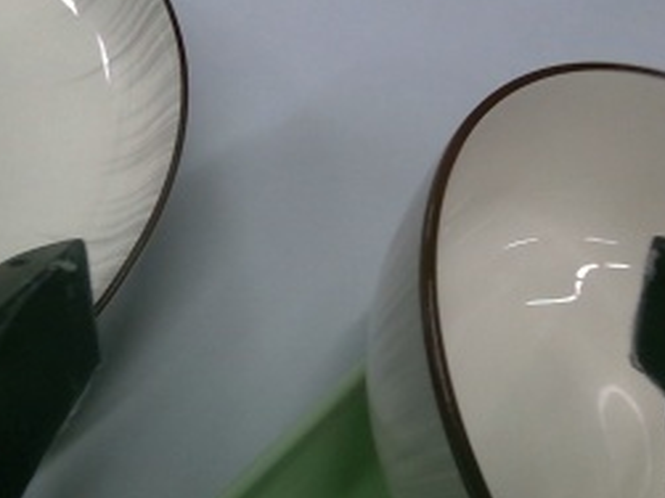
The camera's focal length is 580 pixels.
Say which is more distant from the camera: point <306, 9> or the bowl seen at <570, 303>.
point <306, 9>

Is point <650, 396> at less than 22 centimeters from the camera?
yes

Depth reading at point <75, 282> (centimetres)?
7.8

Guess how far point <581, 380> is from the lens. (in centimetres)
15.4

